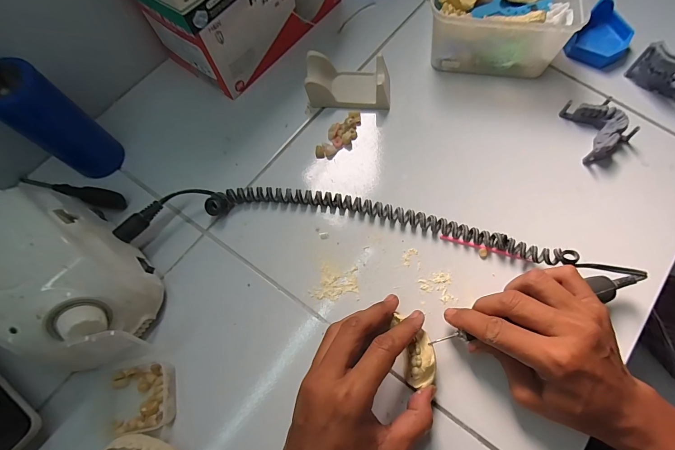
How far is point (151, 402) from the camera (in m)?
0.28
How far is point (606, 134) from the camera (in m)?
0.36
